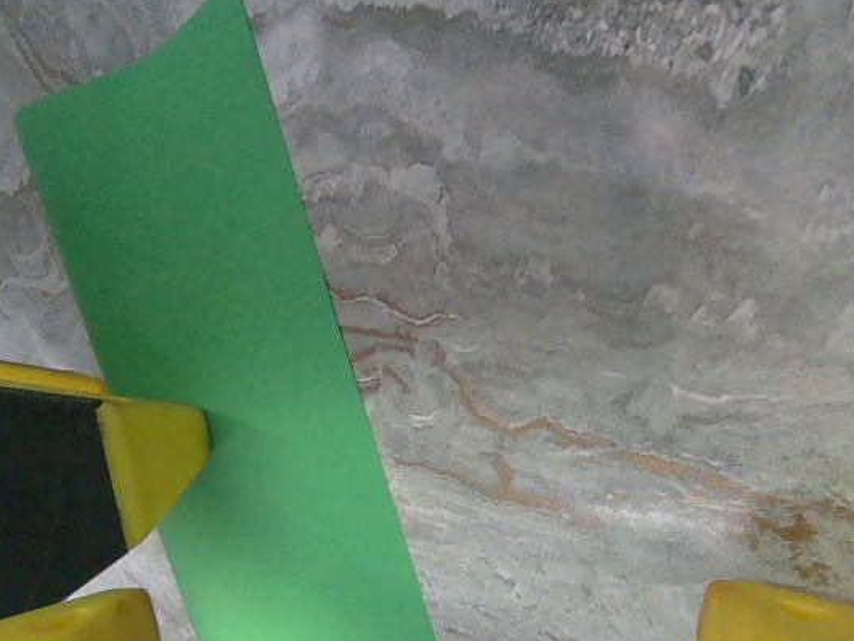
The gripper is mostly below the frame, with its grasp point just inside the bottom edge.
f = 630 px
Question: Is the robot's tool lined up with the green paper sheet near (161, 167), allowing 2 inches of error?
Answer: No.

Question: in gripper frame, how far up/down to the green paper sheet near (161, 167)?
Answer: Up 2.0 inches.

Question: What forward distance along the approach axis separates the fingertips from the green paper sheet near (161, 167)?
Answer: 4.3 inches.

